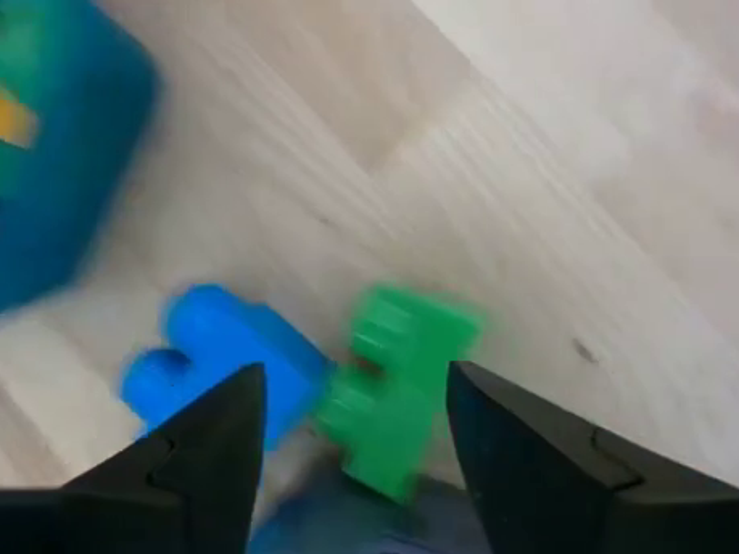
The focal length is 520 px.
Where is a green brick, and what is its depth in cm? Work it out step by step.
Position in the image: (396, 387)
Edges: (351, 477), (428, 296)
Size in the image = √((428 − 351)² + (477 − 296)²) = 197 px
True size ≈ 6.5 cm
Depth = focal length × true size ÷ size in the image = 520 × 6.5 ÷ 197 = 17.2 cm
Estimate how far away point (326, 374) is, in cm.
18.0
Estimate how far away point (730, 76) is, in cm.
15.5
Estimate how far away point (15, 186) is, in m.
0.16
